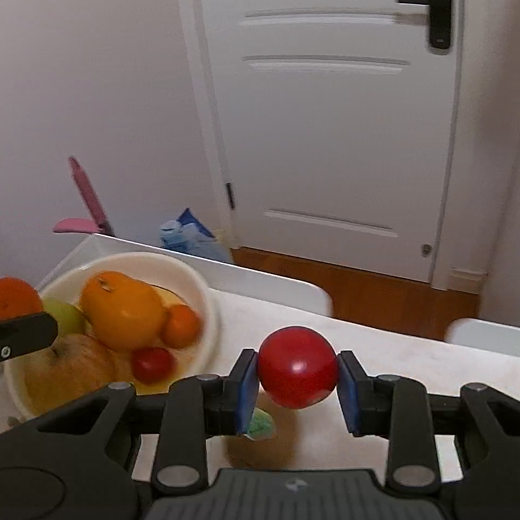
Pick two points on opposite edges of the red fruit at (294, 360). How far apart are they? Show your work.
True size ~ 2.8 cm
Endpoints: (281, 328), (313, 404)
Apparent size = sqrt((313 - 281)**2 + (404 - 328)**2) = 82 px
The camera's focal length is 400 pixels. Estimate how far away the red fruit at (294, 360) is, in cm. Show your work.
Distance = focal length * true size / apparent size = 400 * 2.8 / 82 = 13.7 cm
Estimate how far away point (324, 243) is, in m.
1.49
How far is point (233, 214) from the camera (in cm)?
155.7
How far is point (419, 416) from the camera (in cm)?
7.7
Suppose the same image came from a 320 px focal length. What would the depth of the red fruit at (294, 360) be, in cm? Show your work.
Distance = focal length * true size / apparent size = 320 * 2.8 / 82 = 10.9 cm
